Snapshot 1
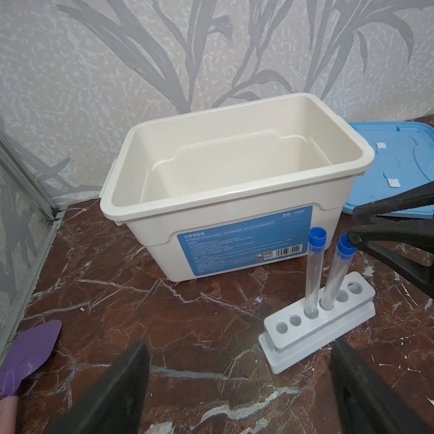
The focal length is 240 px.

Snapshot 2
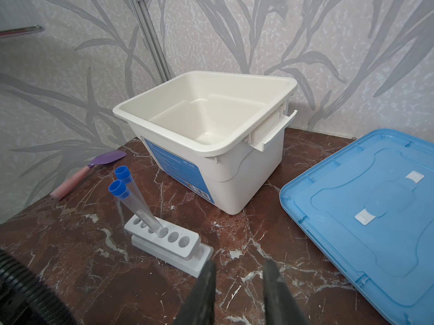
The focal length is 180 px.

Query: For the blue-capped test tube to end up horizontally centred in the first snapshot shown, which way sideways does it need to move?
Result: left
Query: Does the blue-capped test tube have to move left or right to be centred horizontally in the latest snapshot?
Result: right
